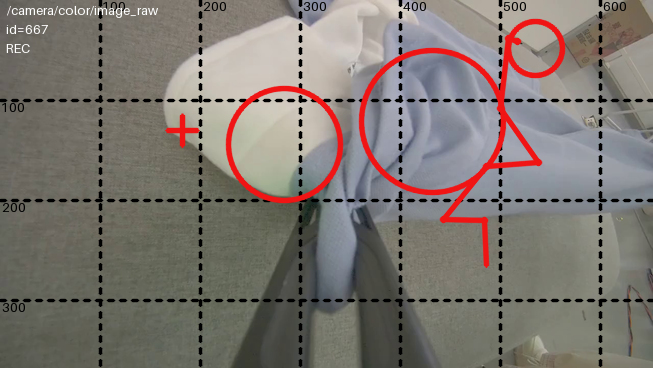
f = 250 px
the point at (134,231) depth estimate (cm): 12.0
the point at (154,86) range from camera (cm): 13.8
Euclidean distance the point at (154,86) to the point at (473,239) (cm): 27.6
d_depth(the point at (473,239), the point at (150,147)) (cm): 10.0
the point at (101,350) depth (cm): 10.7
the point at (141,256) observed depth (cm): 11.9
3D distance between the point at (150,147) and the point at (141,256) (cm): 5.6
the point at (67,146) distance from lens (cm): 11.5
